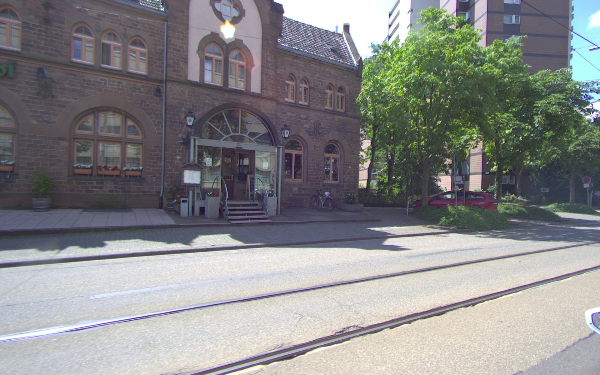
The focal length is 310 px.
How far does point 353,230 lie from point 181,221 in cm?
585

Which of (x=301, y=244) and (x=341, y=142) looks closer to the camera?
(x=301, y=244)

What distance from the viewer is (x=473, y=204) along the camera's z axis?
16.0 m

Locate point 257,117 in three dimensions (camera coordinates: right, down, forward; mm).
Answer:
(-1856, -2904, 12885)

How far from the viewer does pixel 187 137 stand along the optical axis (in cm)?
1199

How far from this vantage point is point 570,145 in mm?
25013

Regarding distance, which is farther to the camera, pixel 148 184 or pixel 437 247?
pixel 148 184

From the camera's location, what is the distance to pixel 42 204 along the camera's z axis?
10633 millimetres

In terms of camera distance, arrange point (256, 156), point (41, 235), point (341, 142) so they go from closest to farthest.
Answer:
point (41, 235)
point (256, 156)
point (341, 142)

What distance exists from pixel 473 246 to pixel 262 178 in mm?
9685

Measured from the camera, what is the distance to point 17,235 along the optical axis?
770cm

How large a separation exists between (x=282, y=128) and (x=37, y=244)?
8742 mm

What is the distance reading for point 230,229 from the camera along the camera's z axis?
9.75 meters

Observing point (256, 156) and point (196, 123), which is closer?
point (196, 123)

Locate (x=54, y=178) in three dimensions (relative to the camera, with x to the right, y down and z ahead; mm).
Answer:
(-9127, -403, 11346)

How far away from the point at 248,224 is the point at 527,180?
4836 cm

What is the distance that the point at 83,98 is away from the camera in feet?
38.6

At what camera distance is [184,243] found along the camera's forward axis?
25.2 feet

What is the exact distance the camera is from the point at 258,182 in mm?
13389

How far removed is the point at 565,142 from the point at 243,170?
2661 centimetres

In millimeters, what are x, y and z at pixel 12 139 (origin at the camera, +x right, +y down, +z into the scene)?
(-10186, -1705, 10807)

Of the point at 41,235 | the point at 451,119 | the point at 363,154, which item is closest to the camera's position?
the point at 41,235

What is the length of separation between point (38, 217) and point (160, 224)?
351 centimetres
